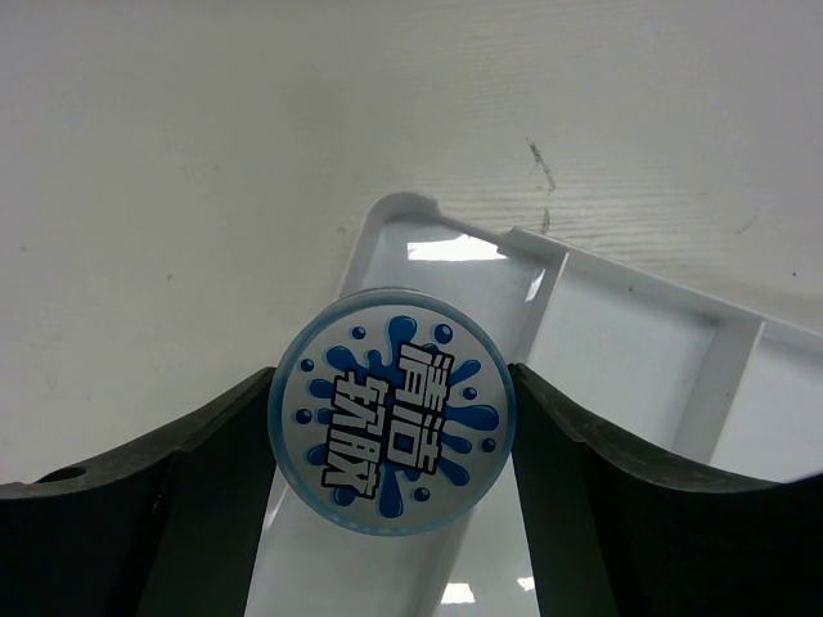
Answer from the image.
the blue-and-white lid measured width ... 6.2 centimetres
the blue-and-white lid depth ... 12.9 centimetres
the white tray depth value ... 21.9 centimetres
